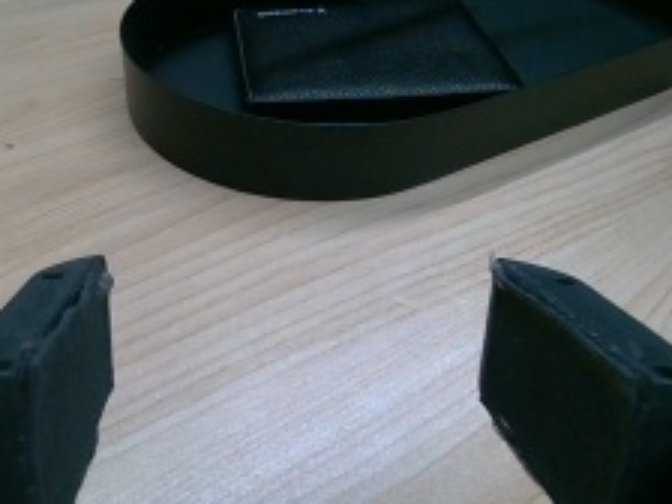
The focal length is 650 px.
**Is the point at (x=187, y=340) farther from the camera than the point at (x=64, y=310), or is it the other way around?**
point at (x=187, y=340)

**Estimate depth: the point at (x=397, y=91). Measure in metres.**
0.256

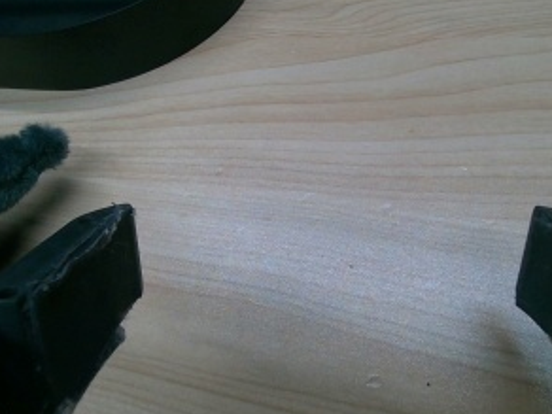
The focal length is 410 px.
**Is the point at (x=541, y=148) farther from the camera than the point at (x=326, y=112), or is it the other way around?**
point at (x=326, y=112)

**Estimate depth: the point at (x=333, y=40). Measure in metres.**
0.177

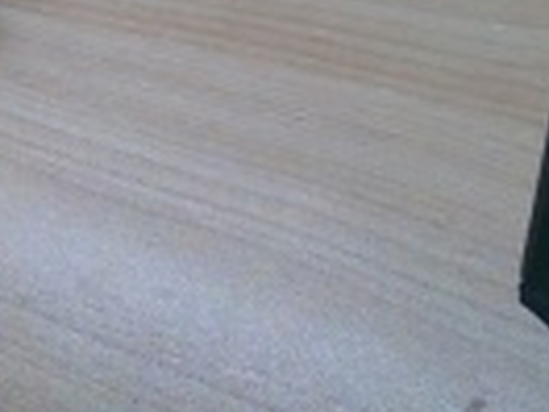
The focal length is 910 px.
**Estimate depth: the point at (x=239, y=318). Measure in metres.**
0.144

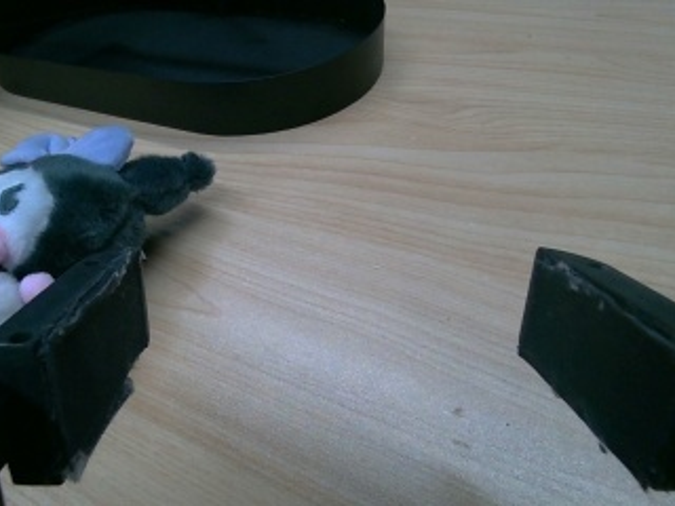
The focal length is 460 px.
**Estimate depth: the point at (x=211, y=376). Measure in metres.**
0.143

